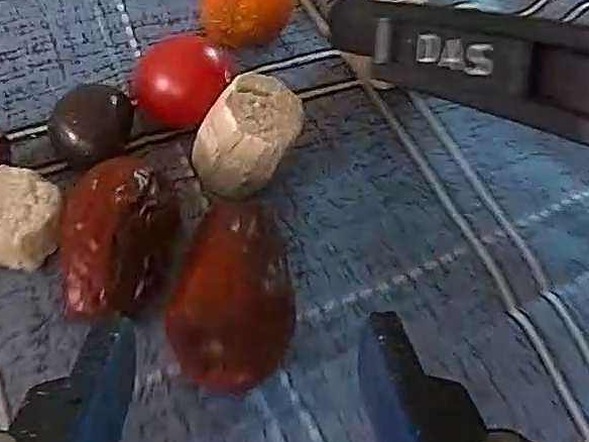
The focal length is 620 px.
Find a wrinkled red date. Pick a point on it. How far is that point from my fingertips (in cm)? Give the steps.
Where the fingertips would meet: pixel (246, 327), depth ≈ 13.1 cm
Wrinkled red date: pixel (231, 309), depth ≈ 13.5 cm
Ahead = object depth − fingertip depth = 13.5 − 13.1 = 0.4 cm
Right of the fingertips ≈ -0.3 cm
Down from the fingertips ≈ -0.3 cm
Distance = √(ahead² + right² + down²) = √(0.4² + (-0.3)² + (-0.3)²) = 0.6 cm
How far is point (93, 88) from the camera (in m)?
0.180
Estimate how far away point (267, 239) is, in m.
0.149
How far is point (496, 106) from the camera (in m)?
0.106
